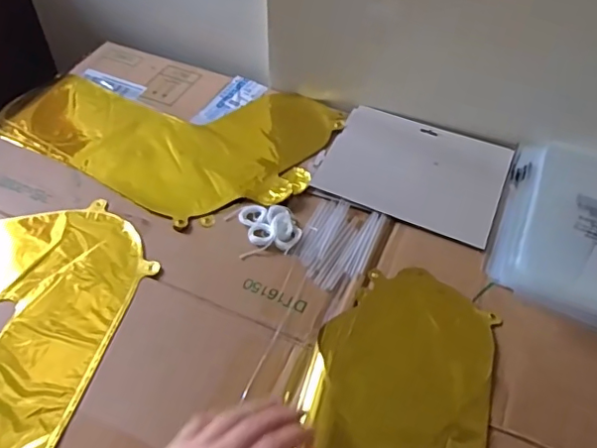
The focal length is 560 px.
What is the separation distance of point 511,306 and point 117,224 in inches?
15.56

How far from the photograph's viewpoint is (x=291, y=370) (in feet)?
1.567

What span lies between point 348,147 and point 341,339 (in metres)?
0.255

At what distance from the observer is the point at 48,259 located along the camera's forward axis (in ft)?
1.788

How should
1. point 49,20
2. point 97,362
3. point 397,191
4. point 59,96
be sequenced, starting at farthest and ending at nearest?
1. point 49,20
2. point 59,96
3. point 397,191
4. point 97,362

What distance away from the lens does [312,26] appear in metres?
0.662

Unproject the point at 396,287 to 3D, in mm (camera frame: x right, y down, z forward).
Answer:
(93, 61, 533)

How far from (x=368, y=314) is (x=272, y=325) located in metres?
0.089

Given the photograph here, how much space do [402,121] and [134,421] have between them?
1.536ft

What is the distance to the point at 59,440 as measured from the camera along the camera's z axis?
1.433 ft

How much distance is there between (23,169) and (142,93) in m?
0.184

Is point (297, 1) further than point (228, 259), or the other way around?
point (297, 1)

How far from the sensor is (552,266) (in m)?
0.544

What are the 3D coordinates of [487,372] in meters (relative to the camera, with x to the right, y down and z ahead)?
(0.159, 0.125, 0.475)

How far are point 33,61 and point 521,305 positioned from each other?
1115 mm

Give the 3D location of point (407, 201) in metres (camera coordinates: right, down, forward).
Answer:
(0.118, -0.024, 0.610)

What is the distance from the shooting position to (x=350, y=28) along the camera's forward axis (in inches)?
26.03

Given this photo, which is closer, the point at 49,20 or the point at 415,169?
the point at 415,169

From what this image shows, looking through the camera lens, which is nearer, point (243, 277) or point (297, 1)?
point (243, 277)

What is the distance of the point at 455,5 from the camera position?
25.61 inches

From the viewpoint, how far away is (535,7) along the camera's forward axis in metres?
0.639

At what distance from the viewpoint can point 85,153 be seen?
65.5 cm

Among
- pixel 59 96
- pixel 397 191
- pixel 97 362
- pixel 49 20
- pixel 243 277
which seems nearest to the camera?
pixel 97 362
